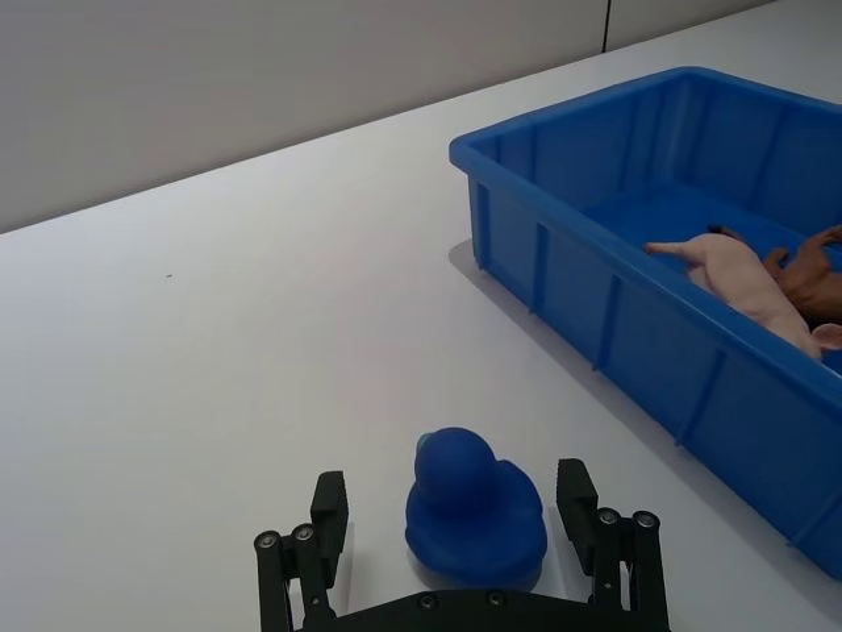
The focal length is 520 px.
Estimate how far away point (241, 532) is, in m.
0.192
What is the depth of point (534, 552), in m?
0.158
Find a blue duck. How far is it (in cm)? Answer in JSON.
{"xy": [472, 515], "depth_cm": 15.8}
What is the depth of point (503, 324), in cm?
26.2
